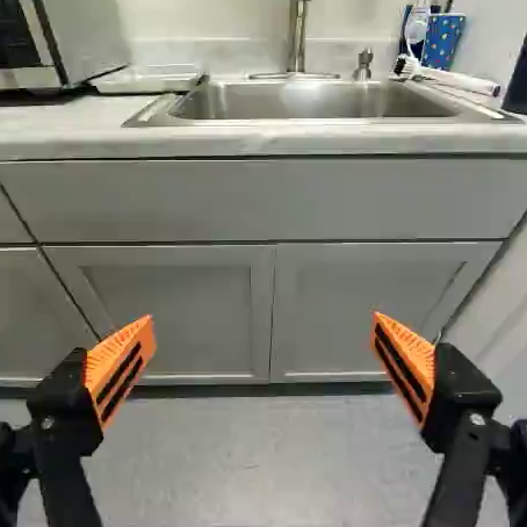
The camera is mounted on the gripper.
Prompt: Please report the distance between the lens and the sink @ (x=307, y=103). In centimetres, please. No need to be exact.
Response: 79 centimetres.

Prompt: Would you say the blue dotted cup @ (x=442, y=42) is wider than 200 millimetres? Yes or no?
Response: No.

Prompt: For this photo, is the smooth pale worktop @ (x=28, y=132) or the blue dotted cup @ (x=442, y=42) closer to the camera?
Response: The smooth pale worktop.

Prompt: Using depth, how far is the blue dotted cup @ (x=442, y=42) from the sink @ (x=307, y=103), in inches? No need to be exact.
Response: 14 inches.

